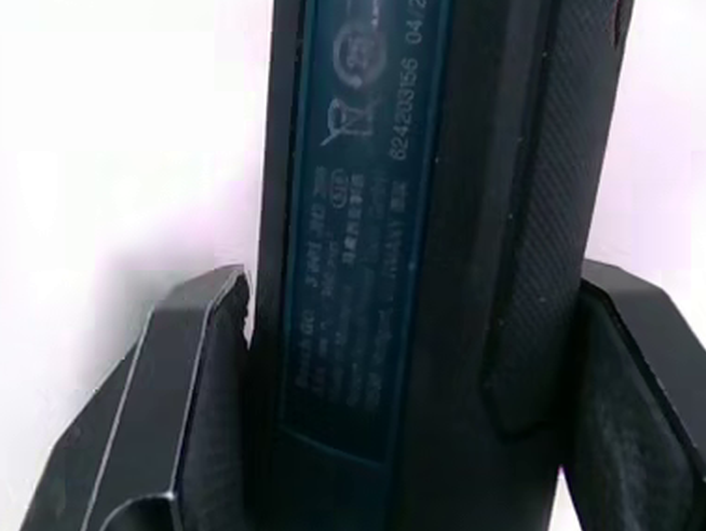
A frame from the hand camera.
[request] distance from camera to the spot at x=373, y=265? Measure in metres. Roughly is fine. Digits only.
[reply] 0.07
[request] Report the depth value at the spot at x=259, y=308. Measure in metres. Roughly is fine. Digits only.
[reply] 0.08
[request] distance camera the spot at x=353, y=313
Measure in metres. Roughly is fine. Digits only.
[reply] 0.07
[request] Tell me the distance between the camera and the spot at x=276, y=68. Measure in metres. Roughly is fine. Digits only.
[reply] 0.07
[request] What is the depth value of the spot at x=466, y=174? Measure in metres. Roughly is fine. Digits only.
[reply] 0.06
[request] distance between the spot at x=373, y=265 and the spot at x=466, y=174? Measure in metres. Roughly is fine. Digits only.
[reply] 0.01
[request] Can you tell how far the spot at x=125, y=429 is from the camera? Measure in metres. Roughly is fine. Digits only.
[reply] 0.06
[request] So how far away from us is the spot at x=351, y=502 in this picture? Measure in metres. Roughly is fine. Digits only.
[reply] 0.07
